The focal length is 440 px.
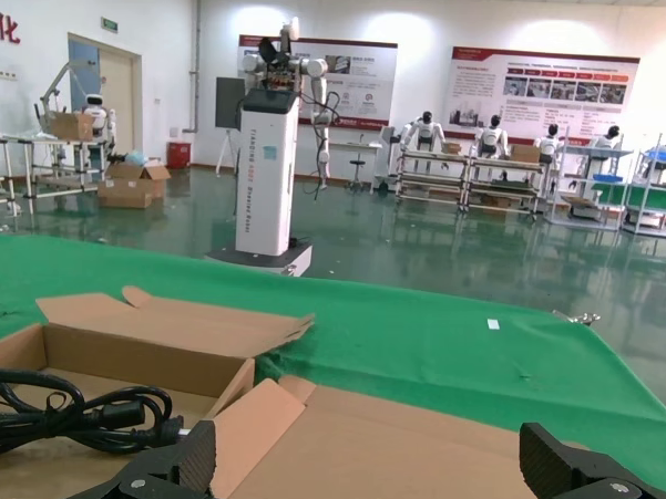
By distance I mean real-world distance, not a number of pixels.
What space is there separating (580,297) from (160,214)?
407.2 cm

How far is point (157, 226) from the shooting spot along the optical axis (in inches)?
166.62

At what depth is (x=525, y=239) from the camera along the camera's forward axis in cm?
468.1

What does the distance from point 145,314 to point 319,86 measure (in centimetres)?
223.1

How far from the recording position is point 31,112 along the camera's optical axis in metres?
4.84

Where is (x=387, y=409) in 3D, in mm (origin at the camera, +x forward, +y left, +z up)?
(447, -56, -167)

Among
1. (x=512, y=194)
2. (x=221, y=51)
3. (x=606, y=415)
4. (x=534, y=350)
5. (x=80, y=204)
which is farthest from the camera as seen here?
(x=221, y=51)

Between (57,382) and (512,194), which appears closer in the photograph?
(57,382)

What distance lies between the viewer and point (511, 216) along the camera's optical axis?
18.829ft

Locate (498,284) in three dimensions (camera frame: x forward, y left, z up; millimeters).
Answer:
(3308, -1262, -272)

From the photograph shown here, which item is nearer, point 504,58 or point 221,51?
point 504,58

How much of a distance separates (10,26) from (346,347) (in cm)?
574.7

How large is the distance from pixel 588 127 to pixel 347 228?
4.10 m

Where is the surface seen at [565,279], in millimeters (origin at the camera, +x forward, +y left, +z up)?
(3579, -1934, -249)

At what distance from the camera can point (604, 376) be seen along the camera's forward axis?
55.7cm

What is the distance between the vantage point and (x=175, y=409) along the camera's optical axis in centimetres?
43.0

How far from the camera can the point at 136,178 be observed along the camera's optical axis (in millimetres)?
5091

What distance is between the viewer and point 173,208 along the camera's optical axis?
4.96 m

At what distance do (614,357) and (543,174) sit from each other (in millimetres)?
5823

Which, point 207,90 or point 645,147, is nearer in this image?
point 645,147

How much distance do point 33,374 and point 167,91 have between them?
23.729 feet

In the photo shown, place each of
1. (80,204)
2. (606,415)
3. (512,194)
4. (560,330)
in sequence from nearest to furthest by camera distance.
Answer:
(606,415), (560,330), (80,204), (512,194)

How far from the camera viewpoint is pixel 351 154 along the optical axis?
21.906ft
